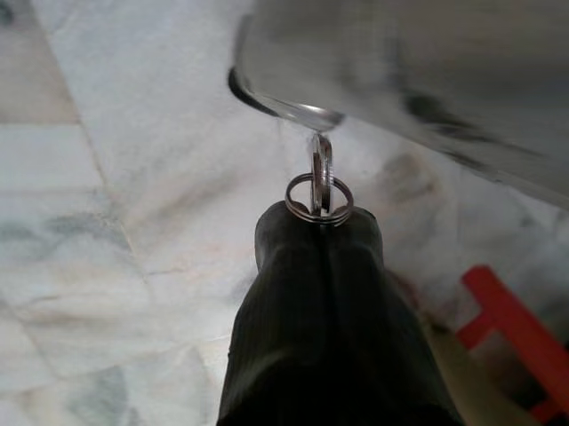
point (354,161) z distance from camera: 65.2 centimeters
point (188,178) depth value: 63.3 centimeters
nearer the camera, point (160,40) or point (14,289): Point (160,40)
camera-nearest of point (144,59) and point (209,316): Point (144,59)
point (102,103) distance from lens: 57.5 centimeters
